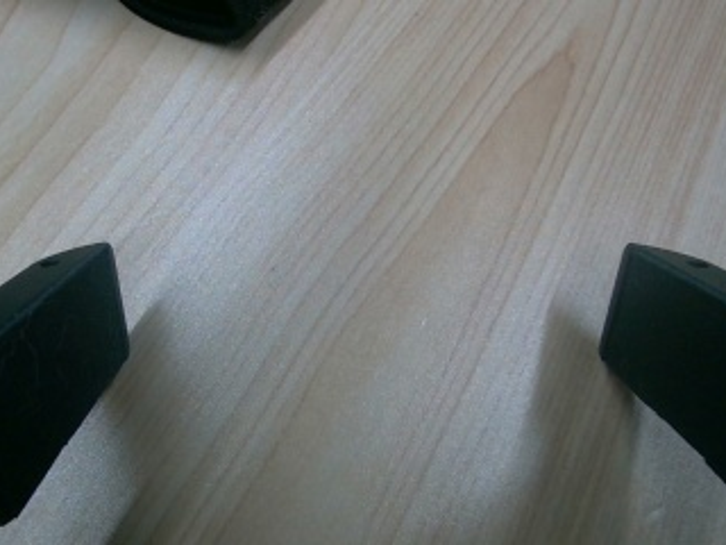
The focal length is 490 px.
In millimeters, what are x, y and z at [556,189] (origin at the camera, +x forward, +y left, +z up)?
(113, -43, 19)

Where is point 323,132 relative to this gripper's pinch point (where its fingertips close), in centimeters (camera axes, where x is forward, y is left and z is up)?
(0.1, 1.2, 4.0)

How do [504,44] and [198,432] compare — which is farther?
[504,44]

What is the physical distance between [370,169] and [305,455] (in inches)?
2.45

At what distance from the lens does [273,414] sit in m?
0.090

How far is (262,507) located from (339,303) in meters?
0.040

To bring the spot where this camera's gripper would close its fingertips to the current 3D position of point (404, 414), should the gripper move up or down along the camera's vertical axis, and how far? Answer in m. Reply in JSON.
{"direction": "down", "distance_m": 0.019}

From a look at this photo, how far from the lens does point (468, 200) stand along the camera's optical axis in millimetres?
111

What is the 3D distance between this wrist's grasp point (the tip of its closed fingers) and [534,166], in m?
0.049

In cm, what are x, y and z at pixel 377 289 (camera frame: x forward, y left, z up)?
(10.1, -0.3, -0.3)

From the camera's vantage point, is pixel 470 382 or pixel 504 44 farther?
pixel 504 44

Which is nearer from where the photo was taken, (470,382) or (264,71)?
(470,382)

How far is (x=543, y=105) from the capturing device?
0.123 metres

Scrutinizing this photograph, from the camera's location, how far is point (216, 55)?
0.402ft

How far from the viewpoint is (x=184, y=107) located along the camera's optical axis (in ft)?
0.378

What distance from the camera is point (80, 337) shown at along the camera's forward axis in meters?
0.068

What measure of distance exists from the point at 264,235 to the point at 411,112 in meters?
0.047

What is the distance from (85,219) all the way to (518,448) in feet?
0.324

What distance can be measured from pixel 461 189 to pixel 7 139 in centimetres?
10.5

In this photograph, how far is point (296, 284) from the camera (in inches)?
3.93

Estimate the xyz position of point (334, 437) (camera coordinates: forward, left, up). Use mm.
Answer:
(89, 5, -30)

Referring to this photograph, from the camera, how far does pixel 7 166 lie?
0.347 ft

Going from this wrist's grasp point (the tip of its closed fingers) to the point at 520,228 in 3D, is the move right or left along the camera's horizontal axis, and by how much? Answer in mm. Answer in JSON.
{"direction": "right", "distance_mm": 32}

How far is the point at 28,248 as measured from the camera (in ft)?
0.324

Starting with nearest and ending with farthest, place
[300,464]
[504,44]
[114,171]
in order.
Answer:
[300,464]
[114,171]
[504,44]

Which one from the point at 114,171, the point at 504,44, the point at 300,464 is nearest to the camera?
the point at 300,464
